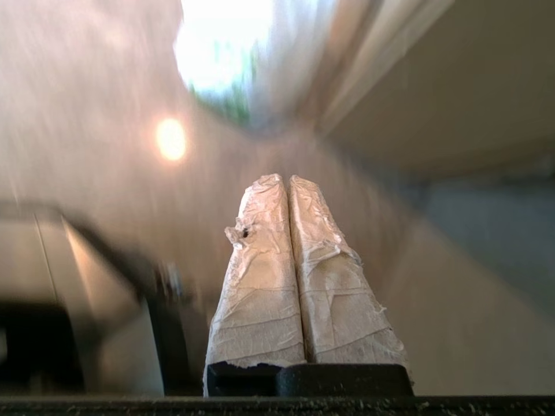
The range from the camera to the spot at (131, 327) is 443 mm.
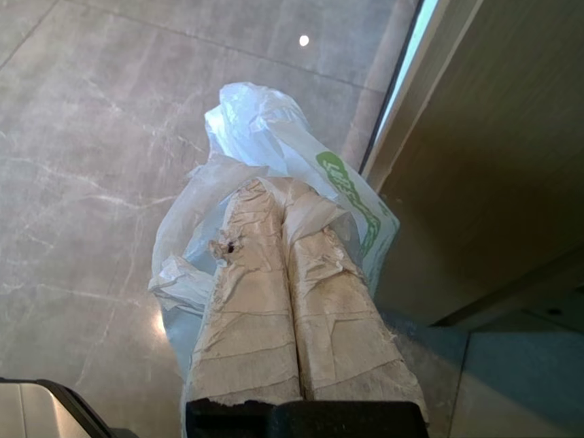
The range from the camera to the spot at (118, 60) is 955 mm.
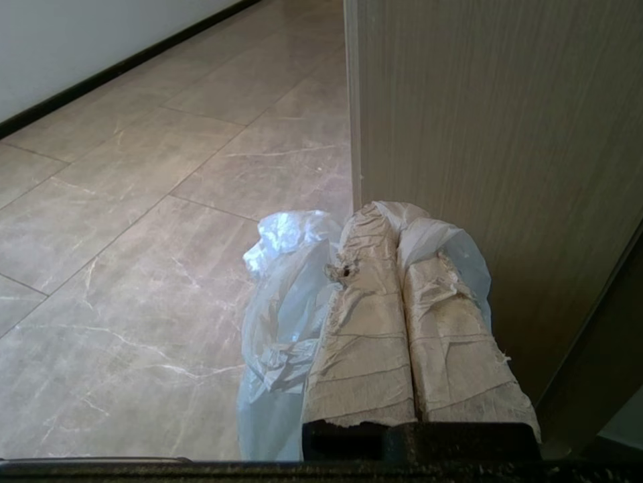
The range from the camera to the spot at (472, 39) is 215 mm.
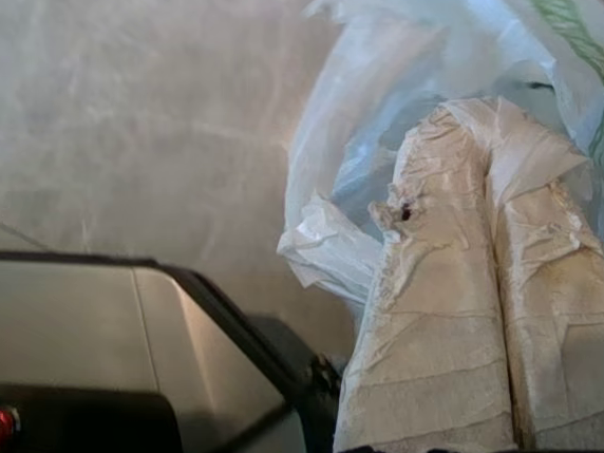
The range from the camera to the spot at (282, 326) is 805 mm.
